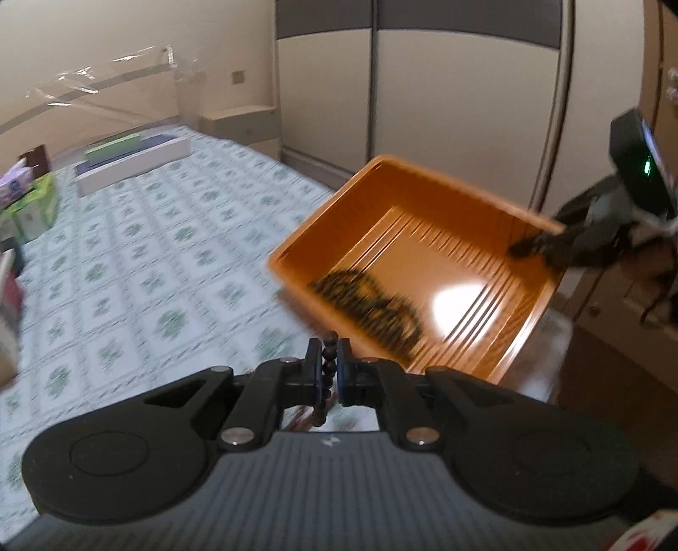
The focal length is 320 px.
Q1. how far is pixel (525, 225) from pixel (228, 467) in real life
A1. In the real scene, pixel (228, 467) and pixel (525, 225) are separated by 318mm, point to point.

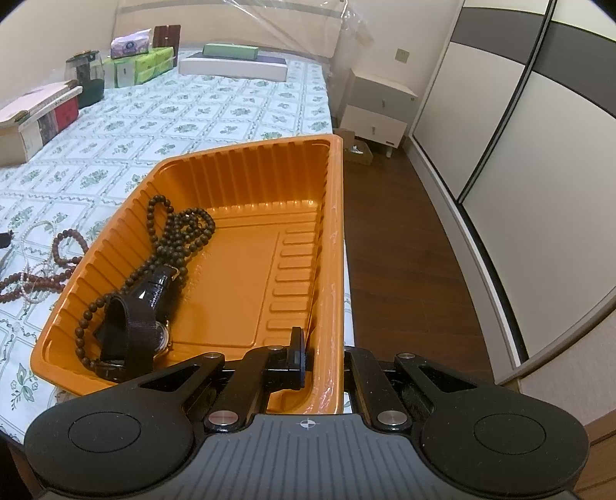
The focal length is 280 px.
Q2. how far is pixel (139, 109) from pixel (82, 277) in real life
A2. In the real scene, pixel (82, 277) and pixel (139, 109) are separated by 541mm, point to point.

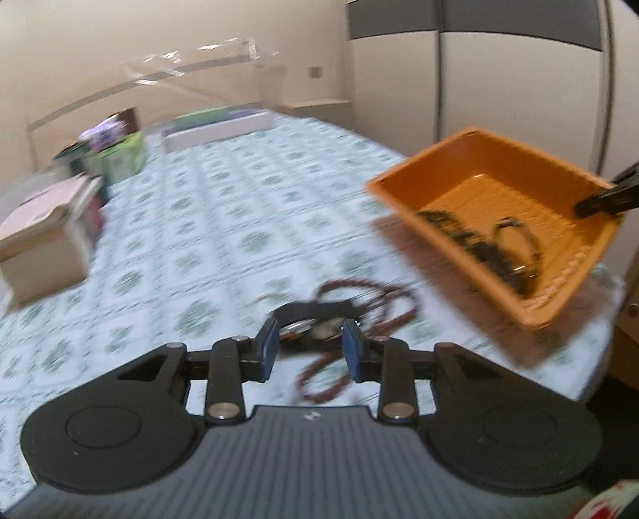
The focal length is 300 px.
Q3. how far is pixel (493, 76) from pixel (387, 266) in real life
A3. In the real scene, pixel (387, 266) and pixel (493, 76) are separated by 1235mm, point to point.

